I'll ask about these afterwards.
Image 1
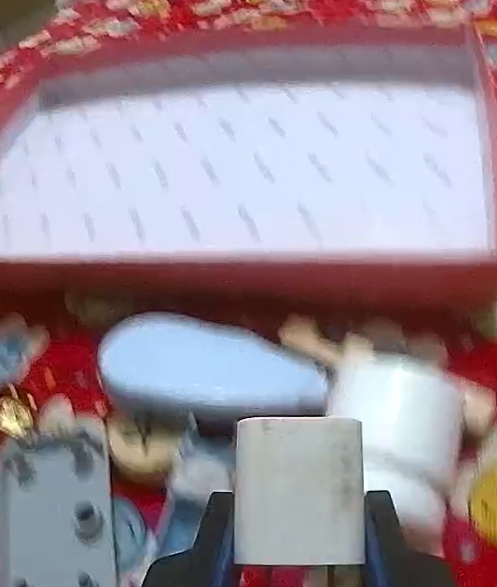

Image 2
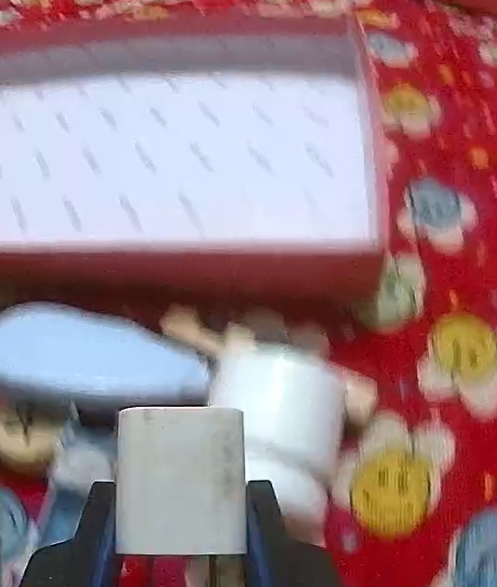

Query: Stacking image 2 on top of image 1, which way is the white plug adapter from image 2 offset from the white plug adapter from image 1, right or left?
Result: left
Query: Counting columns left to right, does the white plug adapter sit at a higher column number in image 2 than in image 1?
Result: no
